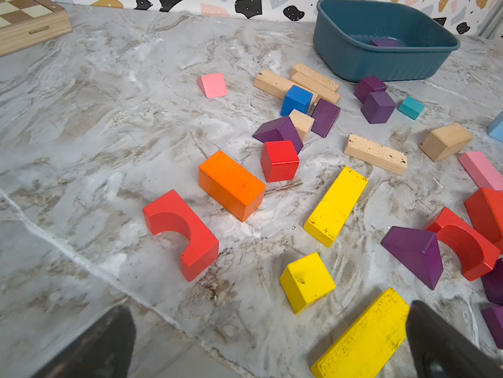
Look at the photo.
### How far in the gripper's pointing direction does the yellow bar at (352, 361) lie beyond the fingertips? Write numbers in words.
forty-four millimetres

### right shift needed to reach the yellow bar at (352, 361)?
yep

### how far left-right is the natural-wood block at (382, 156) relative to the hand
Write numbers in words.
one hundred thirty-one millimetres to the right

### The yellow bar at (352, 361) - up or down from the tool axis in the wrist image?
down

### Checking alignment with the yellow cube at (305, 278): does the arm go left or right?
right

